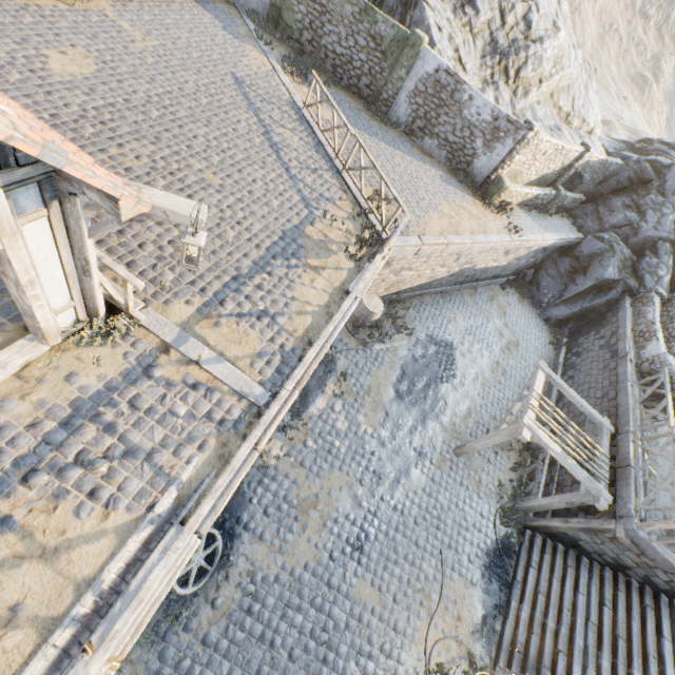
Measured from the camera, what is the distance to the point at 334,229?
32.7ft

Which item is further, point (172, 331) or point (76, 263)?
point (172, 331)

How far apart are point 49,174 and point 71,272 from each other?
1.55 m

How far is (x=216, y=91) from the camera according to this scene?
436 inches

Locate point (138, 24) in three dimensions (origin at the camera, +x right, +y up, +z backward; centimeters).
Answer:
(-656, 1032, -1114)

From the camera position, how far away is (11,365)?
482 cm

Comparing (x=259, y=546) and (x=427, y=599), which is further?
(x=427, y=599)

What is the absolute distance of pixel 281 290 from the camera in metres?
7.88

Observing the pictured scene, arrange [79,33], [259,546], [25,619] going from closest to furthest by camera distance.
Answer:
[25,619] → [259,546] → [79,33]

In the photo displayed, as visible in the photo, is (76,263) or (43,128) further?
(76,263)

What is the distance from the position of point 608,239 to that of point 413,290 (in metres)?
12.2

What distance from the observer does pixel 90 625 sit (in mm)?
3955

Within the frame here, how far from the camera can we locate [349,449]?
1016cm

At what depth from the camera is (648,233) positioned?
17578mm

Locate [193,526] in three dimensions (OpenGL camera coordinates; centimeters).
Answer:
(-167, -220, -391)

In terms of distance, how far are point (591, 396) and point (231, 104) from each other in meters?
17.5

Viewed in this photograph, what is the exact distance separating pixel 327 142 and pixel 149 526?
1263 cm

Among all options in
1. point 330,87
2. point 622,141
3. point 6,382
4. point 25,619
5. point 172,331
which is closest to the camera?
point 25,619

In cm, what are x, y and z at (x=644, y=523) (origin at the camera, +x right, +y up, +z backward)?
(792, -480, -870)

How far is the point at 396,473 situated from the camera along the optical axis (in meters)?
10.4

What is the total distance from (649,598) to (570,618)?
237 cm

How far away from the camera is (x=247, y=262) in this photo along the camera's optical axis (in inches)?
310

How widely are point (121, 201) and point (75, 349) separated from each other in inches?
128
